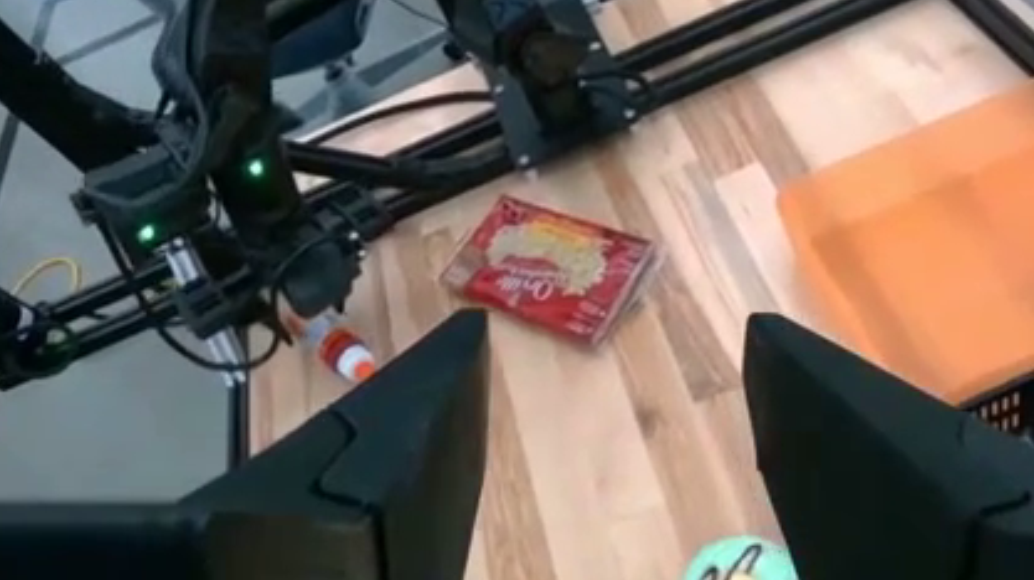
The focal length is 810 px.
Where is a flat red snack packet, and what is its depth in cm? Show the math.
Location: (549, 268)
Edge pixels: (525, 324), (568, 215)
Size in the image = √((568 - 525)² + (324 - 215)²) = 117 px
Actual size ≈ 10.5 cm
Distance from the camera = focal length · actual size / size in the image = 810 · 10.5 / 117 = 72.7 cm
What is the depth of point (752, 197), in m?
0.679
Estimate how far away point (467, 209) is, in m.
0.778
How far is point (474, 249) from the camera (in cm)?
72.5
